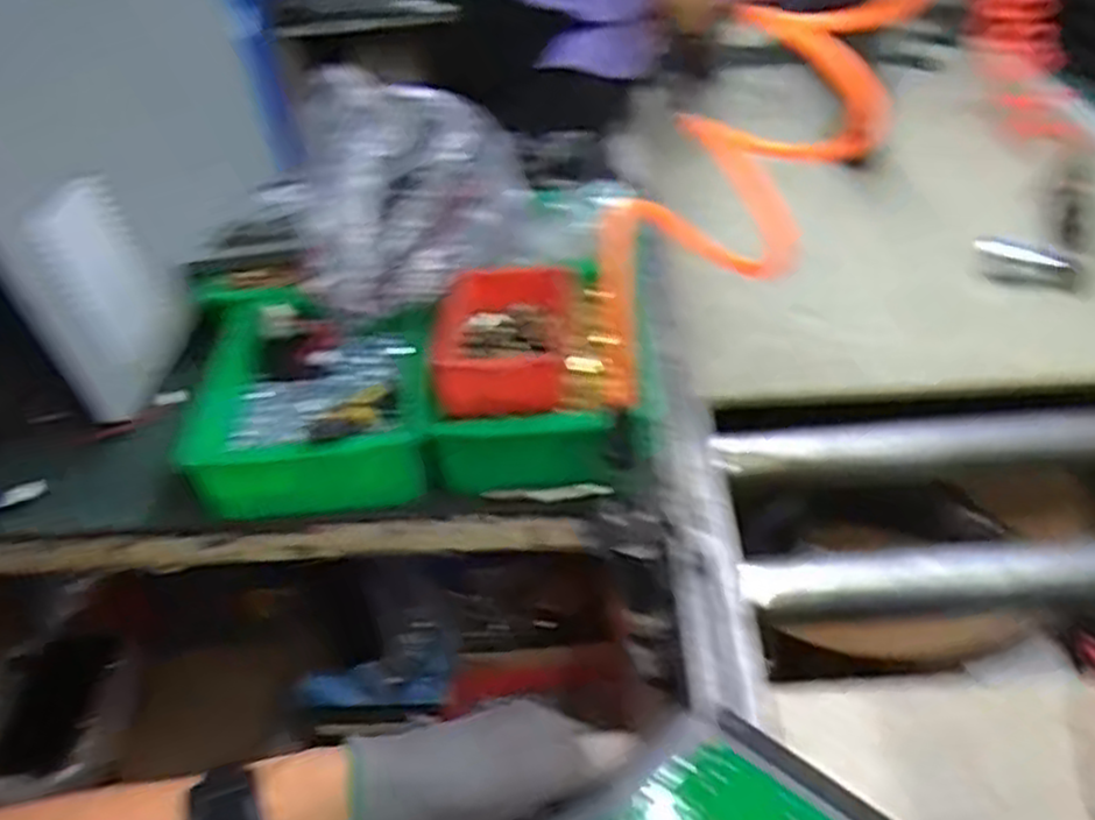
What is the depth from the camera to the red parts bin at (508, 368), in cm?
71.1
